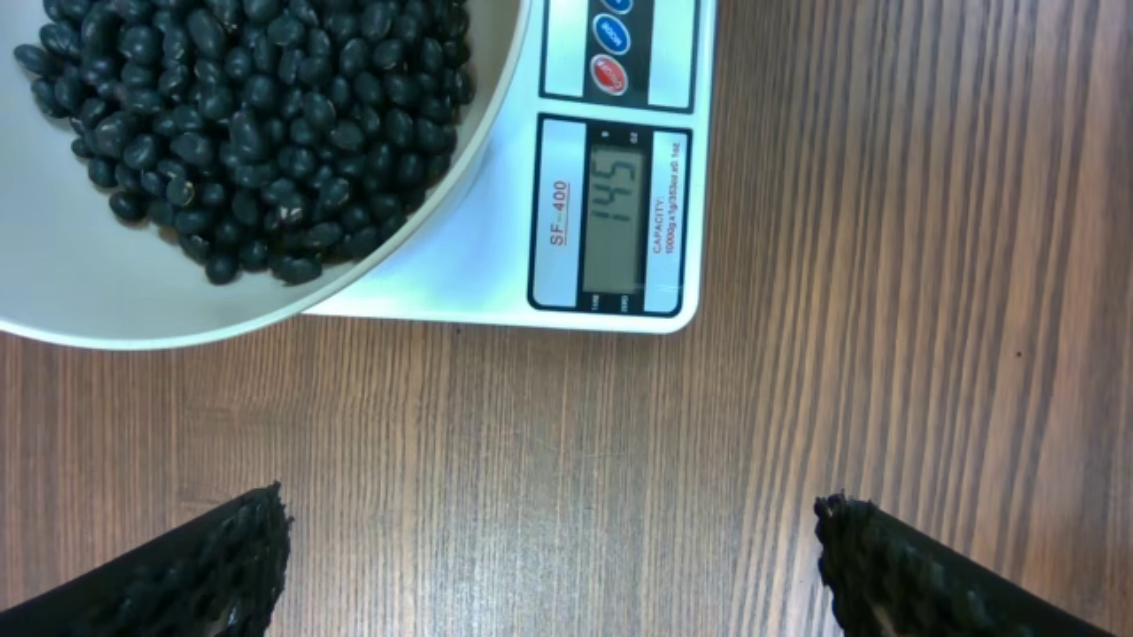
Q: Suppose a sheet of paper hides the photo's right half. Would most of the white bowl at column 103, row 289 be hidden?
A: no
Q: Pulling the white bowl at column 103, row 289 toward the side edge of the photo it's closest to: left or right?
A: left
